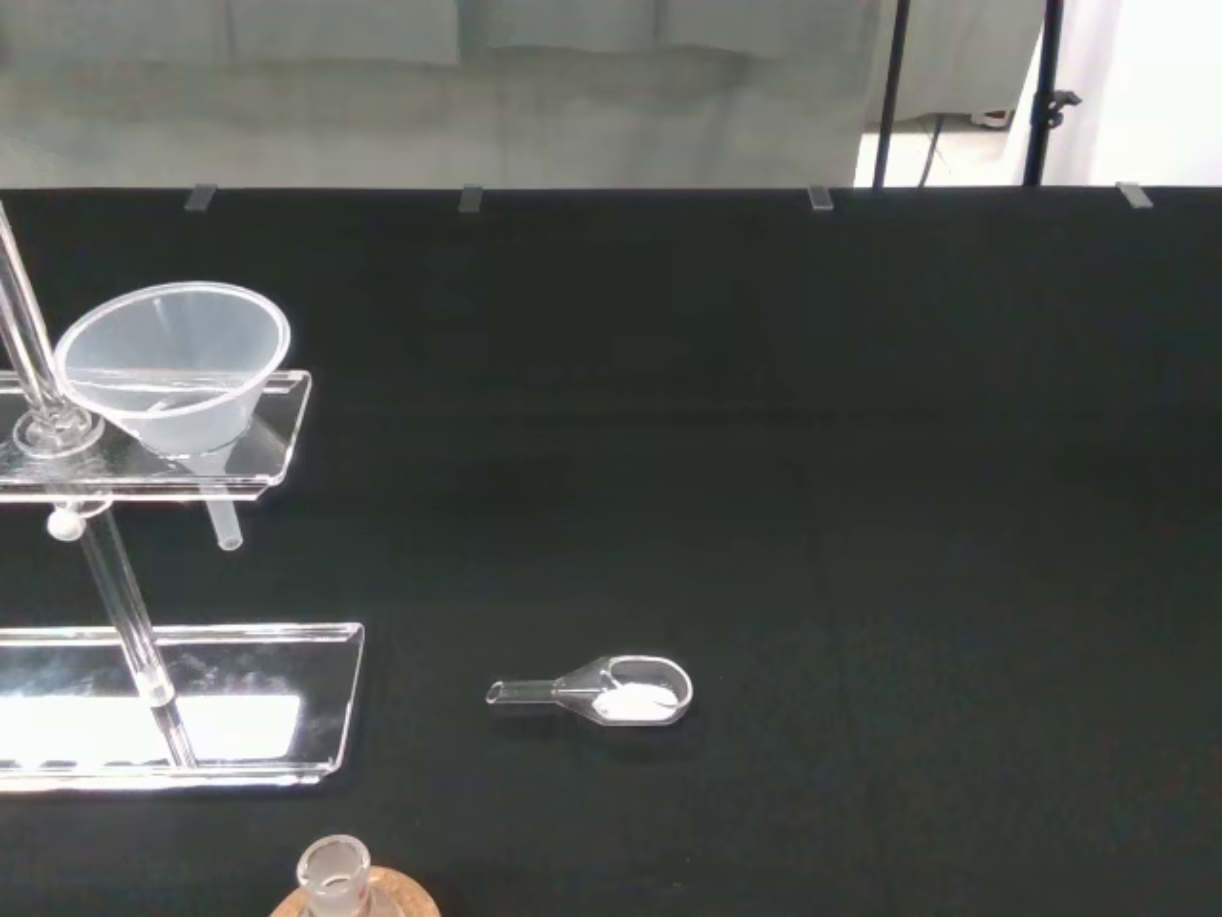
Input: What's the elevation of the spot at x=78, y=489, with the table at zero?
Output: approximately 0.177 metres
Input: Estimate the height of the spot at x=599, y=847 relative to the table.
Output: approximately 0.000 metres
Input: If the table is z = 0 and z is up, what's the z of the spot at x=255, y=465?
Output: approximately 0.181 metres
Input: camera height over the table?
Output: approximately 0.494 metres
